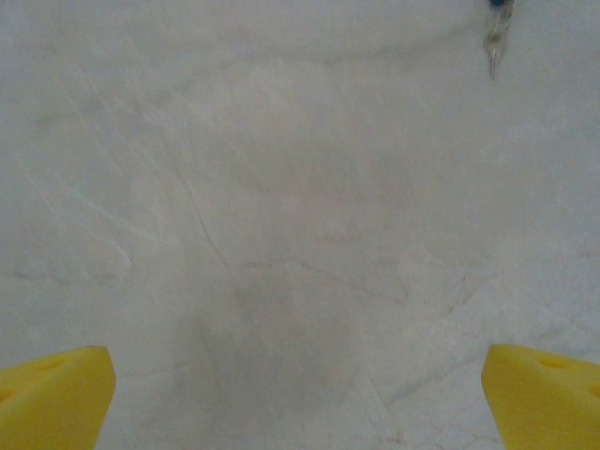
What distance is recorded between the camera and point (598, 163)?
21.8 cm

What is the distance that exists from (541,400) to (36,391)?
0.099 meters

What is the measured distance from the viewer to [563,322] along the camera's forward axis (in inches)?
7.82

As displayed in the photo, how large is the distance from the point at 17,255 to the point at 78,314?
0.141 feet

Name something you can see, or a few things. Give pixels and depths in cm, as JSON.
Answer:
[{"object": "bare table", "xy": [282, 235], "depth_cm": 19.4}]

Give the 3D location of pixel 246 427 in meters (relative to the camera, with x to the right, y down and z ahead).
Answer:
(-0.023, 0.097, 0.176)

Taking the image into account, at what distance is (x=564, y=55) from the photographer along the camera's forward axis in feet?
0.753

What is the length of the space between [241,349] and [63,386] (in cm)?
11.2

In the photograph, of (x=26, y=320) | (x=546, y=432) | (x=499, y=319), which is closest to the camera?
(x=546, y=432)

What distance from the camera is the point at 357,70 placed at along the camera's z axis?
21.5 centimetres

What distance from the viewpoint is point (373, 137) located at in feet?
0.684

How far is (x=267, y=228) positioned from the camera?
19.4 cm

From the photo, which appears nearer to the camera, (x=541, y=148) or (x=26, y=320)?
(x=26, y=320)

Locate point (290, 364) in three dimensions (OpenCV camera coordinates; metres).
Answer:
(-0.002, 0.069, 0.183)

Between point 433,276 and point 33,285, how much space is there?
0.204 meters

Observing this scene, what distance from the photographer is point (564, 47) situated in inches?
9.08

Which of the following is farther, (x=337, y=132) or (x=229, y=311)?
(x=337, y=132)

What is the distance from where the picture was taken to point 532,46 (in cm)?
22.9
